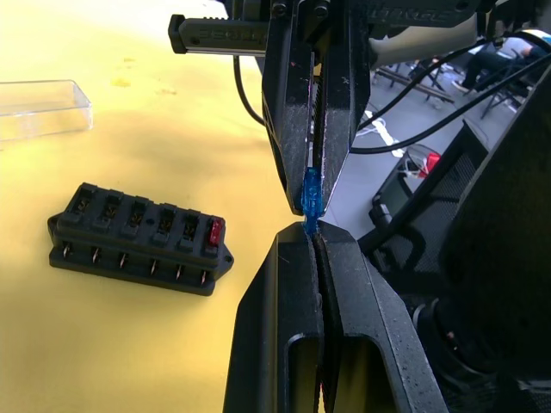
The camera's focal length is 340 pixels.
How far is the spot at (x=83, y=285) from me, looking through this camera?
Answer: around 7.2 inches
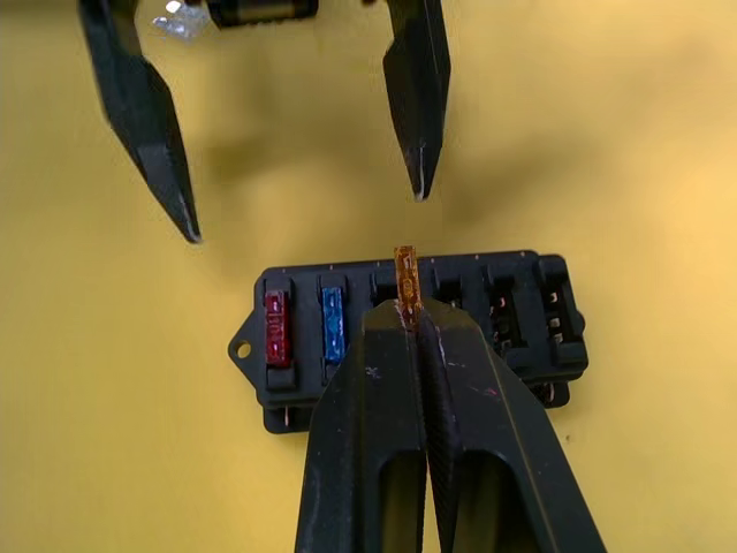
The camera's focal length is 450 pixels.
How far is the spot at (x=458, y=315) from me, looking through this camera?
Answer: around 3.3 inches
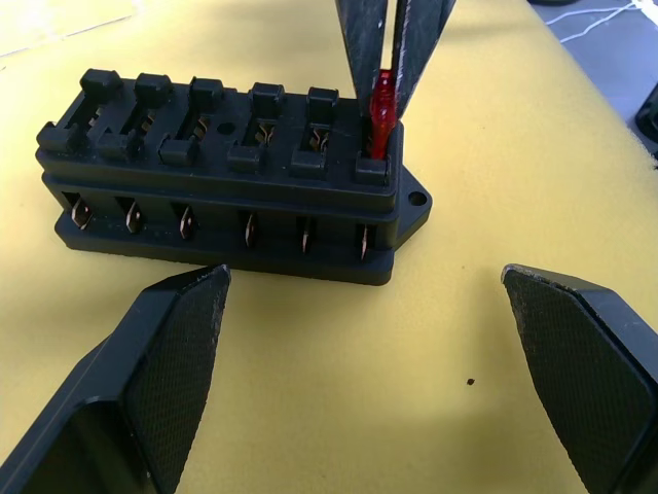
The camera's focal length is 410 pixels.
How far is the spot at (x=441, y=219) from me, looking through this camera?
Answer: around 4.8 inches
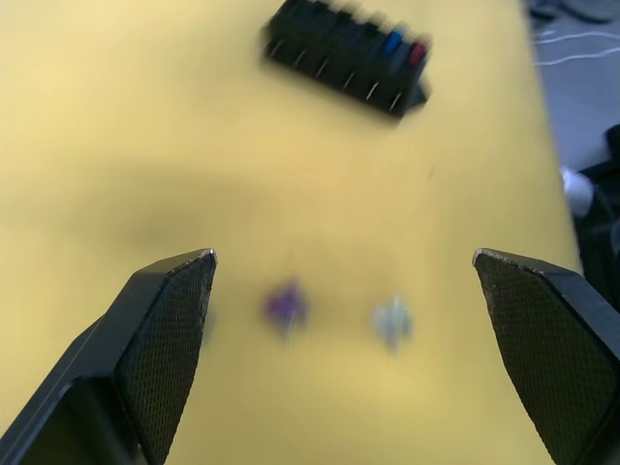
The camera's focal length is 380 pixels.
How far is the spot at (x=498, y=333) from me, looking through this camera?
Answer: around 3.6 inches
